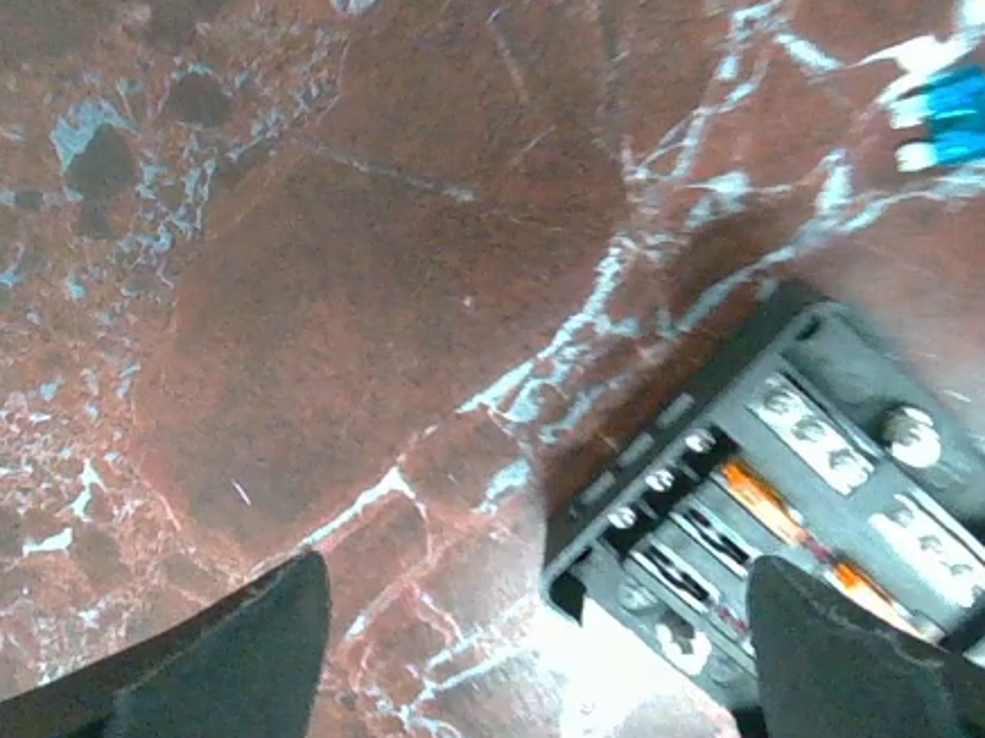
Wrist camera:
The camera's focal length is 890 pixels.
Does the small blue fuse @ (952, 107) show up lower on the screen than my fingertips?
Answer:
no
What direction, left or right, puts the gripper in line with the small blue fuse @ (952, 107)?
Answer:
right
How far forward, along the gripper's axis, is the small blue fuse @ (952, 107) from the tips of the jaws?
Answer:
roughly 9.2 centimetres
